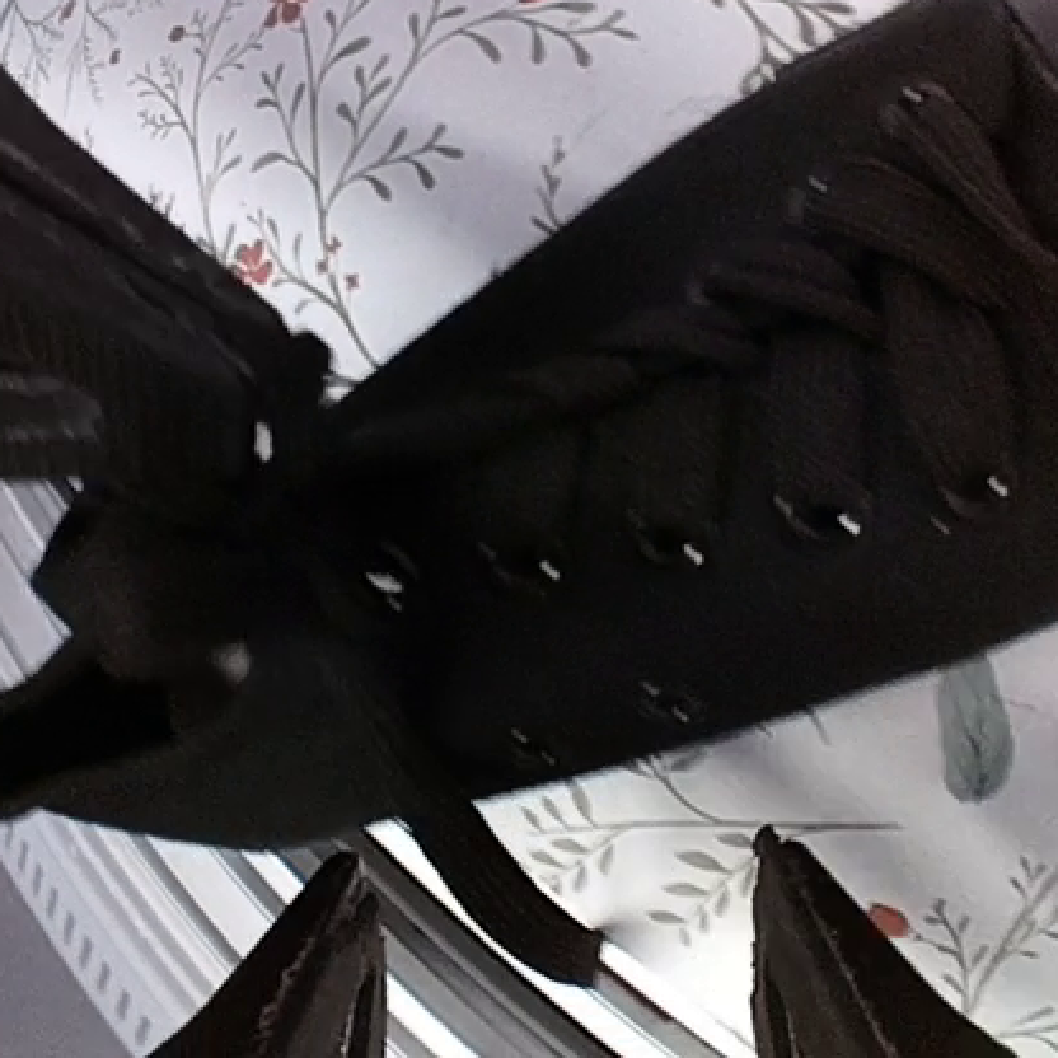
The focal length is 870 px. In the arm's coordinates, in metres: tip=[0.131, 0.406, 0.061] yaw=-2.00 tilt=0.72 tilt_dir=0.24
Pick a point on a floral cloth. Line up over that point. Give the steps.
Floral cloth: pixel (367, 57)
Where the gripper would land: (711, 778)
Error right in the picture ≈ -0.075 m
Error up in the picture ≈ 0.155 m
Picture right, in the arm's axes = (cos(yaw), sin(yaw)) = (cos(-2.00), sin(-2.00)) = (-0.416, -0.909)
Picture up, in the arm's axes = (-sin(yaw), cos(yaw)) = (0.909, -0.416)
Move = error right * picture right + error up * picture up = -0.075 * (-0.416, -0.909) + 0.155 * (0.909, -0.416) = (0.172, 0.004) m
New position = tip + move = (0.131, 0.406) + (0.172, 0.004) = (0.303, 0.410) m
Length of the move = sqrt(0.172^2 + 0.004^2) = 0.172 m
Lined up before moving (within 0.02 m)? 0.172 >= 0.02, so no
